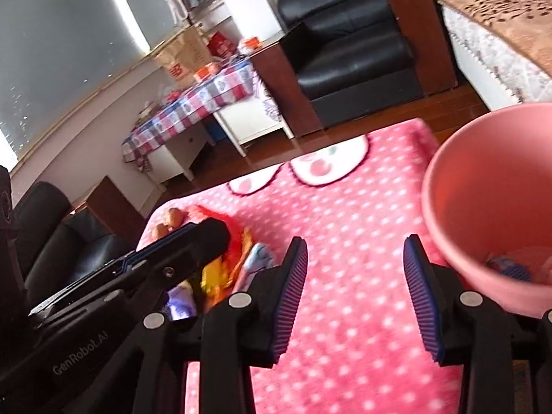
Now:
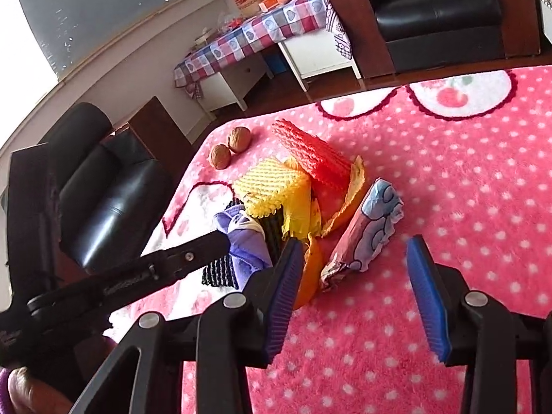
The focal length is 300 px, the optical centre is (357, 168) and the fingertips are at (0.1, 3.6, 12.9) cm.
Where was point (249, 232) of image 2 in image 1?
[179, 288]
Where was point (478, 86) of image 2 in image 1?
[341, 154]
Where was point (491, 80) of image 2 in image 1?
[351, 147]
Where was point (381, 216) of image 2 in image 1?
[260, 269]
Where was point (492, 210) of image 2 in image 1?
[336, 256]
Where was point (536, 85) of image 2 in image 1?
[387, 144]
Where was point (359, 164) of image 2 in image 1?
[247, 234]
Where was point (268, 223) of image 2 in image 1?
[193, 281]
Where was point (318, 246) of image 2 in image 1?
[223, 294]
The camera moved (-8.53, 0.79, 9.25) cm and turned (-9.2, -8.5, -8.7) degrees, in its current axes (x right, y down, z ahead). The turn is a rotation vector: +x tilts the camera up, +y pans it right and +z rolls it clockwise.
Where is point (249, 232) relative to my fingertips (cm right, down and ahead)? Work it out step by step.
Same point in image 1: (179, 288)
Lens distortion: too large to triangulate
Estimated depth ~ 22.6 cm
Right of the camera ~ -8.7 cm
Down from the camera ~ 5.1 cm
Offset = (right, down, depth) - fingertips = (-8.7, 5.1, 22.6) - (0.1, 3.6, 12.9) = (-8.8, 1.5, 9.7) cm
If I closed now, would that point be between the fingertips? no
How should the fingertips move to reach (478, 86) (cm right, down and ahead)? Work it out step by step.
Same point in image 1: (341, 154)
Lens distortion: too large to triangulate
Estimated depth ~ 29.3 cm
Right of the camera ~ 13.0 cm
Down from the camera ~ -8.8 cm
Offset = (right, down, depth) - fingertips = (13.0, -8.8, 29.3) - (0.1, 3.6, 12.9) = (12.9, -12.4, 16.4) cm
If I closed now, would that point be between the fingertips? no
